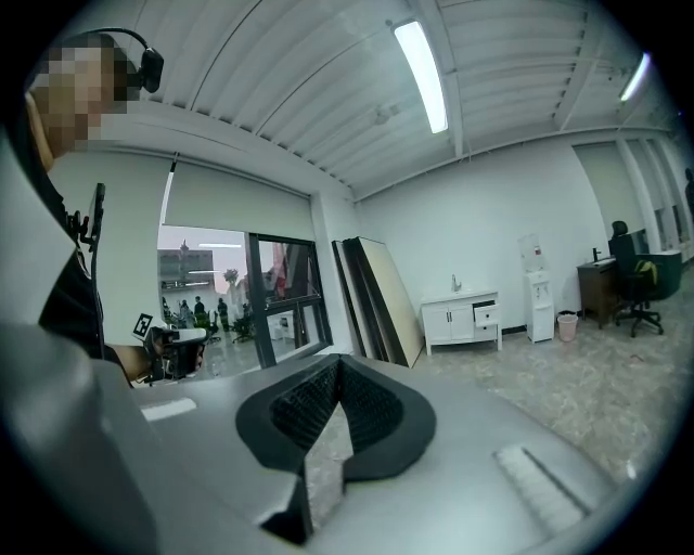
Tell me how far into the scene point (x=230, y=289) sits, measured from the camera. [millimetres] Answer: 1474
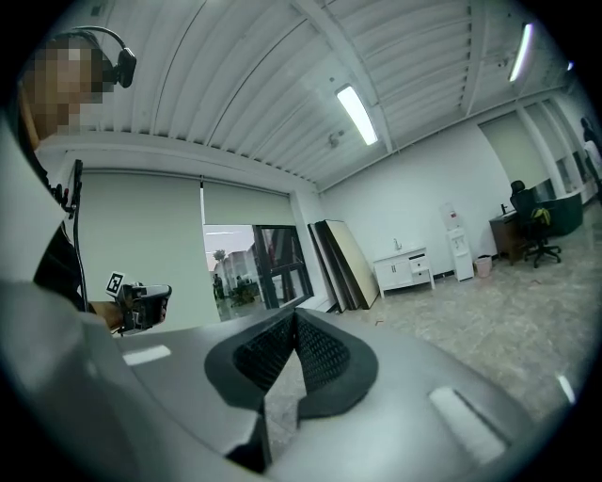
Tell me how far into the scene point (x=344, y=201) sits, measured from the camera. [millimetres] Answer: 3406
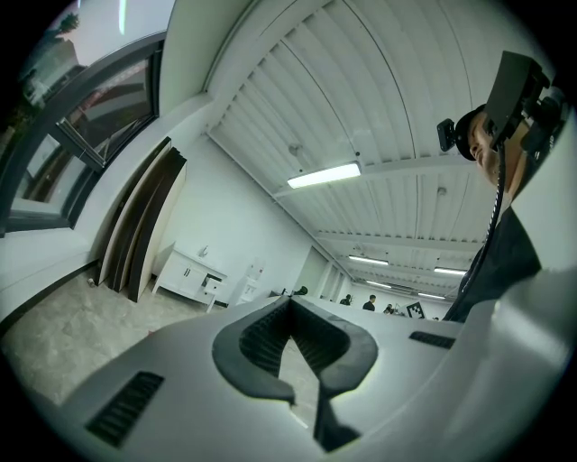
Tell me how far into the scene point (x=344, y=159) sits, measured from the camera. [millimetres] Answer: 1796
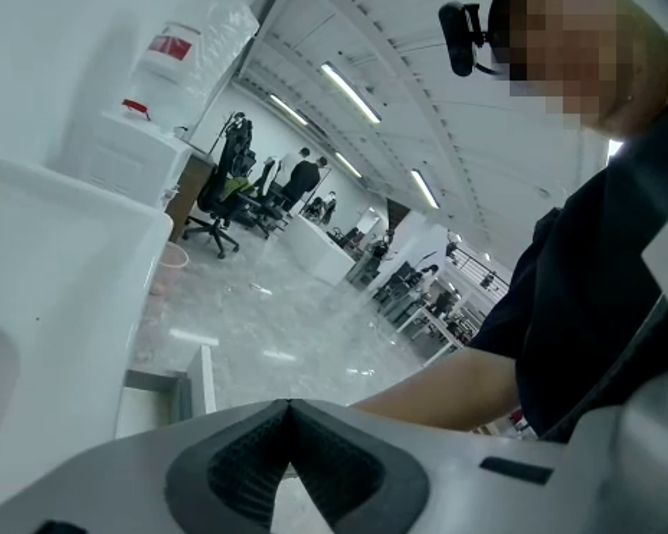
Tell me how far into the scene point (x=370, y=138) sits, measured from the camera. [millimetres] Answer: 4496
